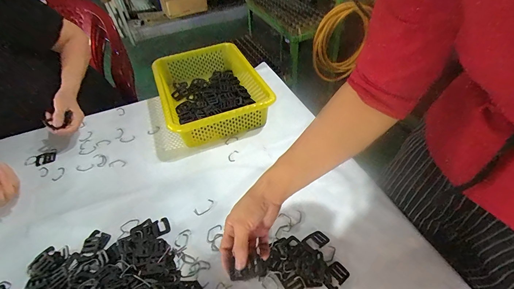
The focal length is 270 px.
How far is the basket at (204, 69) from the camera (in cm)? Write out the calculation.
Edge pixels: (165, 122), (276, 95)
Actual size ~ 31.2 cm
Size in the image = sqrt((276 - 165)**2 + (122 - 95)**2) = 114 px
Distance from the camera = focal length * actual size / size in the image = 270 * 31.2 / 114 = 73.9 cm
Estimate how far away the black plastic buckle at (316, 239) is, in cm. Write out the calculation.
Edge pixels: (304, 244), (321, 231)
Actual size ~ 3.7 cm
Size in the image = sqrt((321 - 304)**2 + (244 - 231)**2) = 21 px
Distance from the camera = focal length * actual size / size in the image = 270 * 3.7 / 21 = 47.6 cm
